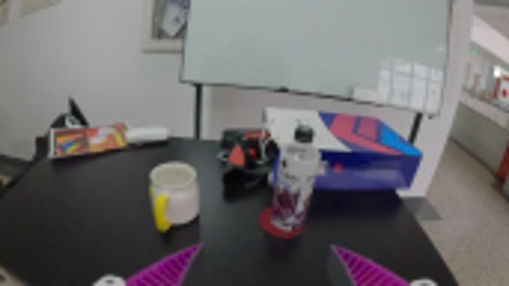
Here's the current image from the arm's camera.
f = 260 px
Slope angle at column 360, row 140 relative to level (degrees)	4
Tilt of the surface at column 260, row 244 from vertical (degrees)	90
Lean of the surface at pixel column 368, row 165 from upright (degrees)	2
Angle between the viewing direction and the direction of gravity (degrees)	66
